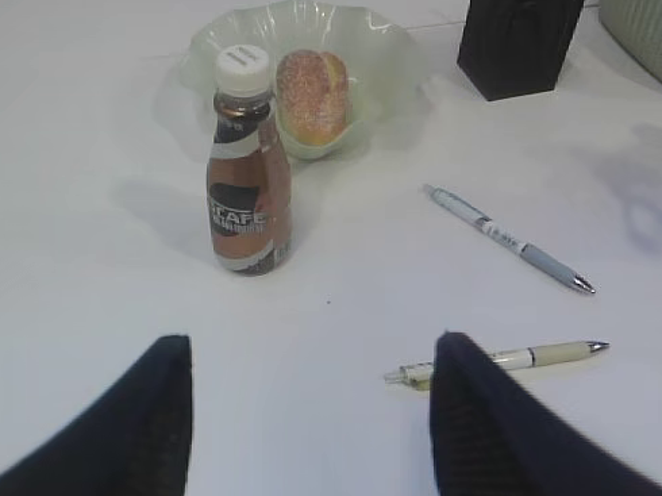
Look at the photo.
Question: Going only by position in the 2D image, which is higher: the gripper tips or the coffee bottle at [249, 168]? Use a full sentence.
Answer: The coffee bottle at [249, 168] is higher in the 2D image.

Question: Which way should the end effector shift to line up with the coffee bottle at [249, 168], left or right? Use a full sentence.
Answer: From the hand's current position, the coffee bottle at [249, 168] is to the left.

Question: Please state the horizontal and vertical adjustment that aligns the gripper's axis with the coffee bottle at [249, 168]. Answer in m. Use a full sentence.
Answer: In the tool frame, pointing the fingers straight at the coffee bottle at [249, 168] calls for a shift of 0.036 meters left and 0.053 meters down.

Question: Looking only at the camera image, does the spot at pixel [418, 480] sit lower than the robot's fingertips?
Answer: Yes.

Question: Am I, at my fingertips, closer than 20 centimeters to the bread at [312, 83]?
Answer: No.

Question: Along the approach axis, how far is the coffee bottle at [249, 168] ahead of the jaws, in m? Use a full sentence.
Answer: The along-axis distance from the fingertips to the coffee bottle at [249, 168] works out to 0.291 meters.

